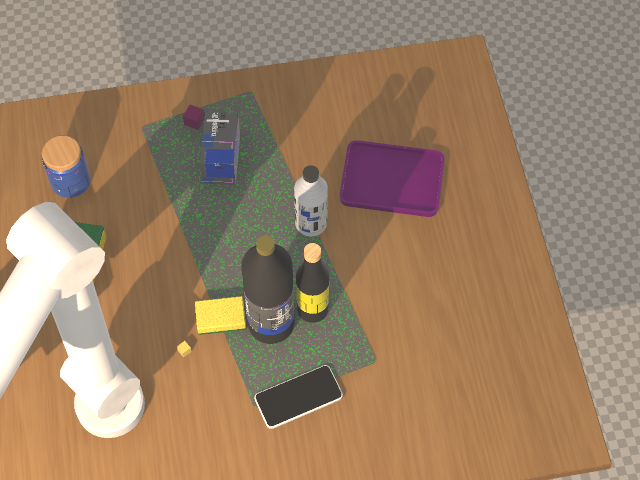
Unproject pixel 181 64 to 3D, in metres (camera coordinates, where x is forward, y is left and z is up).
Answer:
(3.706, 0.407, 0.515)

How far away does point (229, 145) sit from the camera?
246.6 cm

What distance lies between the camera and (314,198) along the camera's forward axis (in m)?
2.339

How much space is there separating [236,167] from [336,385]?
1.645 ft

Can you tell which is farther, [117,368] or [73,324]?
[117,368]

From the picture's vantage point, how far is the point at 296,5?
12.507 ft

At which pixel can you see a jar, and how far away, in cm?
(65, 166), 240.2 cm

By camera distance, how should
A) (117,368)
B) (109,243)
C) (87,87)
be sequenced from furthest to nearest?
(87,87) → (109,243) → (117,368)

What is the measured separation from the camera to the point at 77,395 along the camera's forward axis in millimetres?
2263

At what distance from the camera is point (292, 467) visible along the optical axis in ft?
7.336

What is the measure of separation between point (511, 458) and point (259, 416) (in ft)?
1.499

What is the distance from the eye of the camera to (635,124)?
3.609 metres

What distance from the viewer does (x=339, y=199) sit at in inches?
98.38

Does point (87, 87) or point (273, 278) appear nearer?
point (273, 278)

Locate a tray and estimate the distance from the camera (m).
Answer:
(392,178), 2.520 m

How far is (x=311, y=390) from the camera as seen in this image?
229.5 cm

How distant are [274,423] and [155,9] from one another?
1.894 meters

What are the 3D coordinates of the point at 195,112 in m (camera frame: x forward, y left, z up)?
(2.557, 0.252, 0.258)

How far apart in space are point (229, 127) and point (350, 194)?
273mm
